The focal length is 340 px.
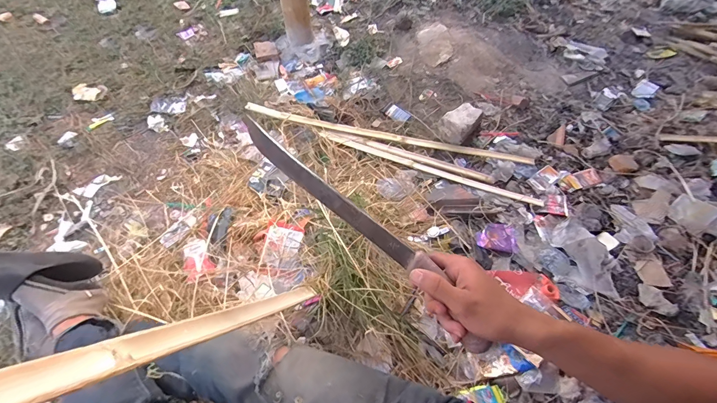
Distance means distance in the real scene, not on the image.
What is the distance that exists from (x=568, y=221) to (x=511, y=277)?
0.293m

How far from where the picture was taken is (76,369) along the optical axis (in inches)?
9.76

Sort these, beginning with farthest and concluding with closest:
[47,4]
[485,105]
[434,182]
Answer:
[47,4]
[485,105]
[434,182]

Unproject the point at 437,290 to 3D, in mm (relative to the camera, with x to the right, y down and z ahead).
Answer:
(84, 94, 353)

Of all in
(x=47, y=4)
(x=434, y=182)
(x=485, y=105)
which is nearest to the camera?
(x=434, y=182)

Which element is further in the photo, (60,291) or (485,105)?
(485,105)

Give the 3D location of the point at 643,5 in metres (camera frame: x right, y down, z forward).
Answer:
(1.314, -0.901, 1.512)

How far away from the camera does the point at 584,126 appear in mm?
1213

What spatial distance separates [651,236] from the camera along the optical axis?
979 millimetres

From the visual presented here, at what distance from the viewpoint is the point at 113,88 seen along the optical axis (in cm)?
128.0

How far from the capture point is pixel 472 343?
0.368 meters

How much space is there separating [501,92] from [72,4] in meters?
1.901

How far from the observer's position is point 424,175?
1131 mm

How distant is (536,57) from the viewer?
54.53 inches

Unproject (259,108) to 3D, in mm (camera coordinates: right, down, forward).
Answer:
(-353, -331, 1215)

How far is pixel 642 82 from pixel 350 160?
116.7cm

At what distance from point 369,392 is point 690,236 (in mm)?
1080

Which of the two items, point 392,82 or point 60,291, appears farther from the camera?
point 392,82

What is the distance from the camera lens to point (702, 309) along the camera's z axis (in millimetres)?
847

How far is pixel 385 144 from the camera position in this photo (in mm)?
1174

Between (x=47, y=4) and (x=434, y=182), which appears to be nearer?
(x=434, y=182)

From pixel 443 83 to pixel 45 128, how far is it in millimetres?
1418

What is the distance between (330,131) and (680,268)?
43.94 inches
